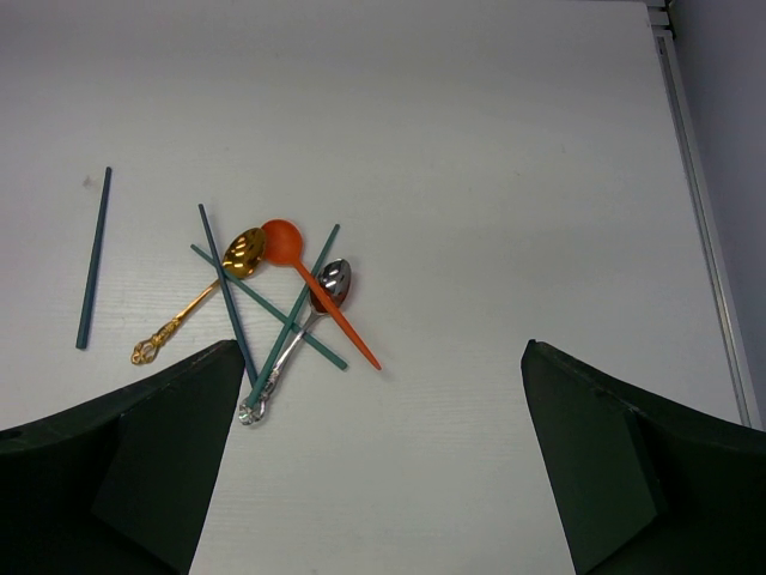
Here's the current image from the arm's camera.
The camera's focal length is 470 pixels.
Could you estimate how far the orange spoon near (283, 236) is from the fingertips of the gripper, in cm?
Answer:
31.2 cm
Tell me the gap between the fingertips and the gold spoon near (241, 260). In cm, please.
Answer:
30.8 cm
How far forward of the tool tip is the silver spoon near (333, 278), along the tool axis, in cm?
Answer:
19.6 cm
Which direction and how far sideways to align the fingertips with the silver spoon near (333, 278), in cm?
Answer:
4.2 cm to the left
